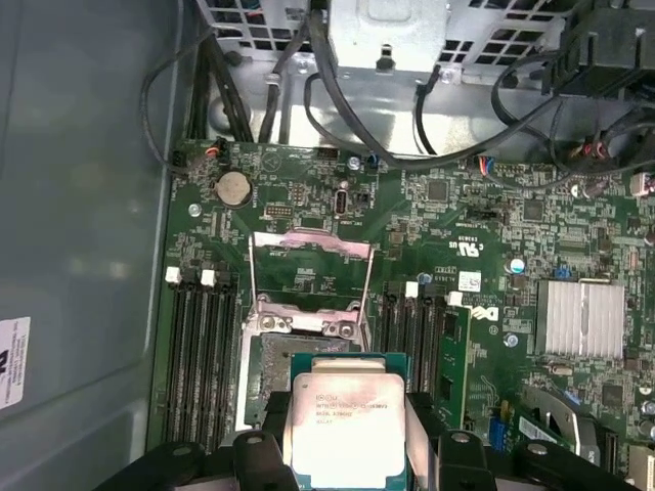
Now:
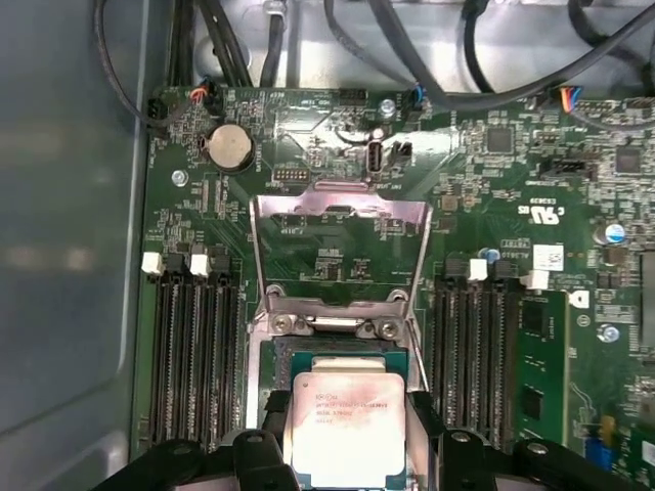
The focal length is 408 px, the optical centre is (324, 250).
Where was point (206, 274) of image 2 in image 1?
[212, 284]
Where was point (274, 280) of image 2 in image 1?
[263, 290]
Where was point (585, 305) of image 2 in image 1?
[495, 318]
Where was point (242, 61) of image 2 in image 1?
[245, 119]
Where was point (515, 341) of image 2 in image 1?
[440, 343]
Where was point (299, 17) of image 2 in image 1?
[291, 86]
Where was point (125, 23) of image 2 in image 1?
[159, 95]
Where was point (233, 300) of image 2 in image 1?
[232, 304]
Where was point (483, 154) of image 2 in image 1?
[424, 201]
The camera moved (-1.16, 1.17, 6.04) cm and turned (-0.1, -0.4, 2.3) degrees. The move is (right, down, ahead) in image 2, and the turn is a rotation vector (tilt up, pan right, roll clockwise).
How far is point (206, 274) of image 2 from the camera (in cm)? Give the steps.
Match in image 1: (212, 284)
Lens distortion: small
With the camera's turn undone = (212, 284) rotated by (0.1, 0.4, -2.3) degrees = (217, 288)
Shift in y = 288 - 274 = 14 px
Pixels from centre = 288 - 250 = 38 px
Depth = (focal length · move down - pixels from centre · move ahead) / shift = (408 · 1.17 - 38 · 6.04) / 14 = (477.36 - 229.52) / 14 = 247.84 / 14 = 17.7 cm
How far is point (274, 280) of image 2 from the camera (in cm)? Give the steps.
Match in image 1: (263, 290)
Lens distortion: small
With the camera's turn undone = (263, 290) rotated by (0.1, 0.4, -2.3) degrees = (268, 292)
Shift in y = 292 - 280 = 12 px
Pixels from centre = 292 - 250 = 42 px
Depth = (focal length · move down - pixels from centre · move ahead) / shift = (408 · 1.17 - 42 · 6.04) / 12 = (477.36 - 253.68) / 12 = 223.68 / 12 = 18.6 cm
